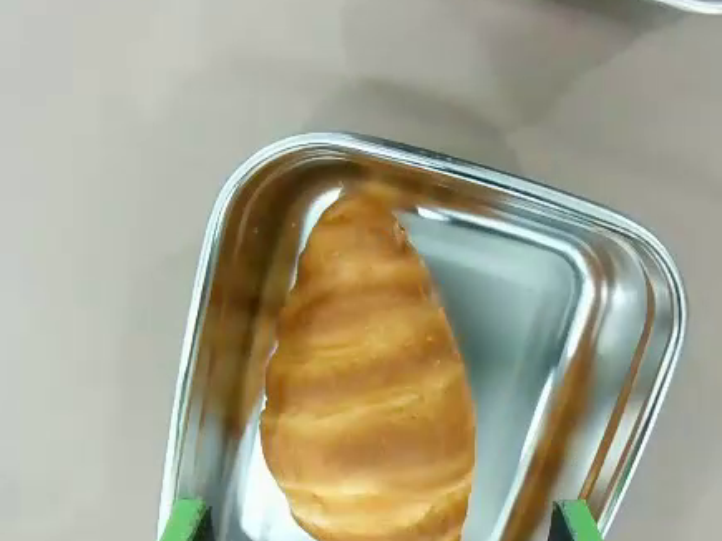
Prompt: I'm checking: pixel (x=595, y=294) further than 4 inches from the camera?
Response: yes

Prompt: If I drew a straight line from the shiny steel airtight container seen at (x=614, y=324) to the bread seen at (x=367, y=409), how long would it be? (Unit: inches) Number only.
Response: 3.1

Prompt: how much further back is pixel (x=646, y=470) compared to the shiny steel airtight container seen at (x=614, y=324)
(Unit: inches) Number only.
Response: 1.4

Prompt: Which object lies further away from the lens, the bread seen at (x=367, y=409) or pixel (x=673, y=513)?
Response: pixel (x=673, y=513)

